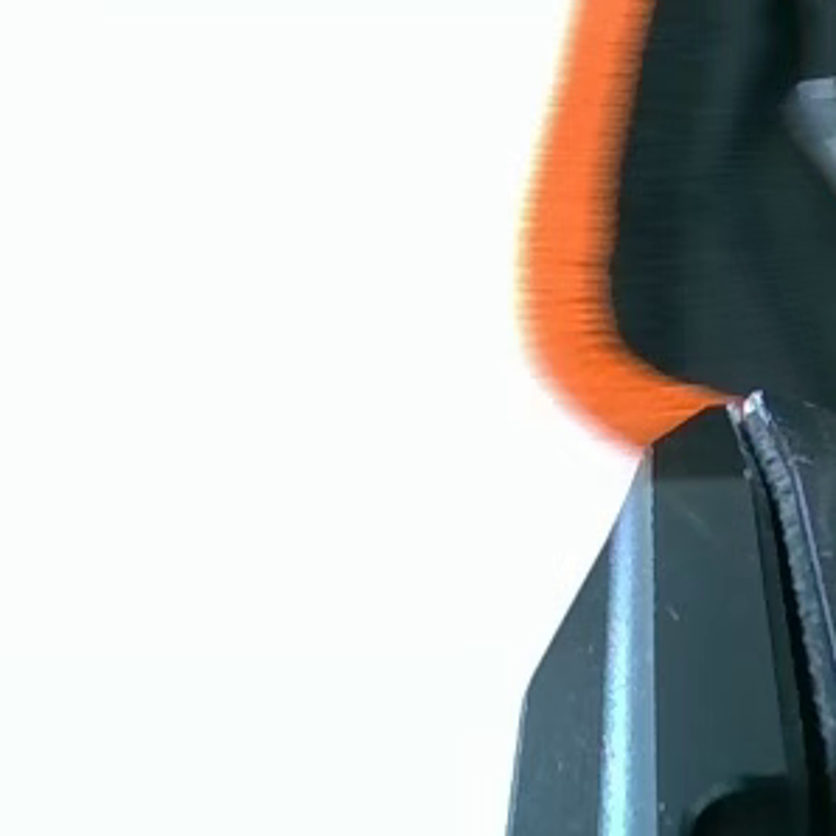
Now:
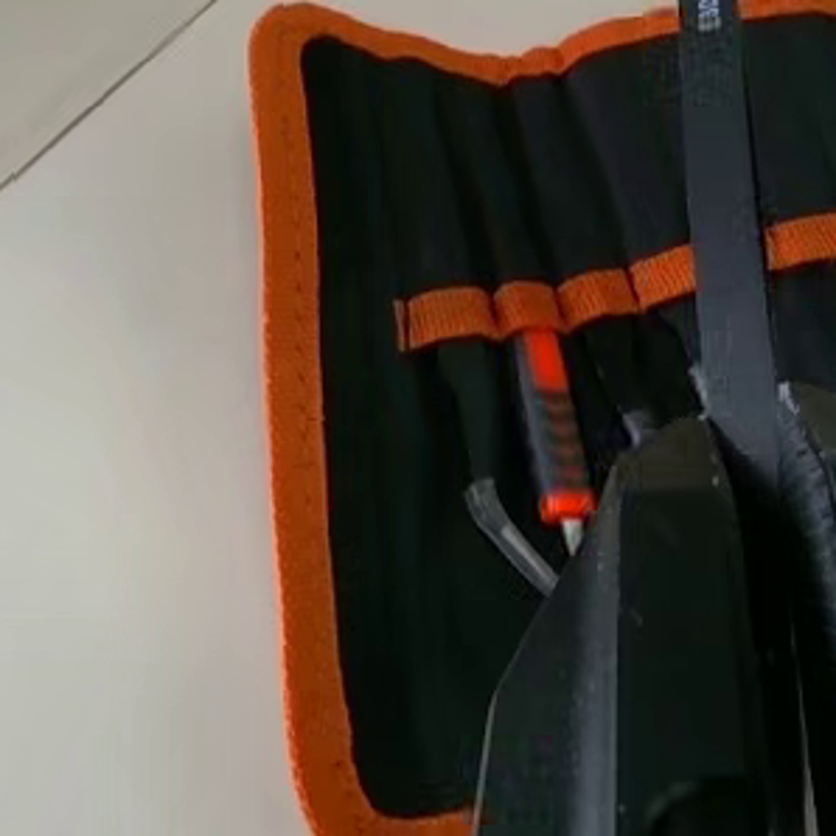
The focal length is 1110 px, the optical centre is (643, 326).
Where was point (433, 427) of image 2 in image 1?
[775, 22]
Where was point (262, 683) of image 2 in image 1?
[497, 151]
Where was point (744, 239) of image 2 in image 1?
on the gripper
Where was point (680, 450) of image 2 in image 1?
on the gripper
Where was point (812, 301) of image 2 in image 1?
out of view
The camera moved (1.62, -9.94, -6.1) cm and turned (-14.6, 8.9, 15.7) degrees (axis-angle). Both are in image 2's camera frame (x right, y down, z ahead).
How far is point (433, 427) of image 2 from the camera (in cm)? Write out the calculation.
Same point in image 1: (775, 22)
Lens distortion: small
Corrected for the turn = (775, 22) rotated by (14.6, -8.9, -15.7) degrees = (469, -313)
Shift in y = -313 − 427 = -740 px
Pixels from centre = -313 − 326 = -639 px
Depth = (focal length × move down − pixels from centre × move ahead) ÷ shift = (1110 × (-9.94) − (-639) × (-6.1)) ÷ (-740) = (-11033.4 − 3897.9) ÷ (-740) = -14931.3 ÷ (-740) = 20.2 cm
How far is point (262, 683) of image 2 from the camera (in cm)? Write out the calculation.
Same point in image 1: (497, 151)
Lens distortion: small
Corrected for the turn = (497, 151) rotated by (14.6, -8.9, -15.7) degrees = (211, -89)
Shift in y = -89 − 683 = -772 px
Pixels from centre = -89 − 326 = -415 px
Depth = (focal length × move down − pixels from centre × move ahead) ÷ shift = (1110 × (-9.94) − (-415) × (-6.1)) ÷ (-772) = (-11033.4 − 2531.5) ÷ (-772) = -13564.9 ÷ (-772) = 17.6 cm
